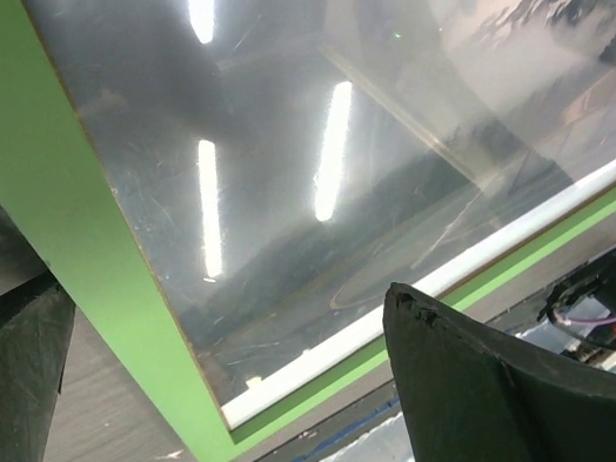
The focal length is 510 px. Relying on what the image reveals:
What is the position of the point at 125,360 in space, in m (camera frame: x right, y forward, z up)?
(-0.064, 0.172, -0.046)

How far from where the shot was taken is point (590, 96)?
10.22 inches

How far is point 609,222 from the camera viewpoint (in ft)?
1.626

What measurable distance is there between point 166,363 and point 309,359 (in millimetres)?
112

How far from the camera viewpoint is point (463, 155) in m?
0.227

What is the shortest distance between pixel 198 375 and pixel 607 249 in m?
0.513

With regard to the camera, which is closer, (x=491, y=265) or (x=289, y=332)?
(x=289, y=332)

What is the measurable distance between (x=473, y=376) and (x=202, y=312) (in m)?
0.118

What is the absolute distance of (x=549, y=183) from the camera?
310mm

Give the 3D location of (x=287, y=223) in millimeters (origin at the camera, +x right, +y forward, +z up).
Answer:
(-8, 186, 3)

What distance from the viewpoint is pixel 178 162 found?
136 mm

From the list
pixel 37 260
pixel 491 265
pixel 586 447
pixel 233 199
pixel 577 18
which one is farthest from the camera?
pixel 491 265

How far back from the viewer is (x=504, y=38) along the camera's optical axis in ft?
0.604

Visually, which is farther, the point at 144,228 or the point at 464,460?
the point at 144,228

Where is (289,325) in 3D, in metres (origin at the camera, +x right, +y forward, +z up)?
(-0.009, 0.244, -0.045)

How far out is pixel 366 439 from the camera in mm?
544

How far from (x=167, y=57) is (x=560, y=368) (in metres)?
0.099

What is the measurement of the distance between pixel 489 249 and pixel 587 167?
7.5 cm

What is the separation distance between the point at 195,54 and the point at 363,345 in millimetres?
239

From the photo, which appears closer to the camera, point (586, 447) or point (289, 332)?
point (586, 447)

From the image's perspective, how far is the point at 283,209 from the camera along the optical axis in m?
0.178

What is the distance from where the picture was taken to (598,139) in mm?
306

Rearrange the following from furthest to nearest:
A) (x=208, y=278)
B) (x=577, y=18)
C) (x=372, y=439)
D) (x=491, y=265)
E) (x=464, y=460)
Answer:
(x=372, y=439) > (x=491, y=265) > (x=577, y=18) > (x=208, y=278) > (x=464, y=460)
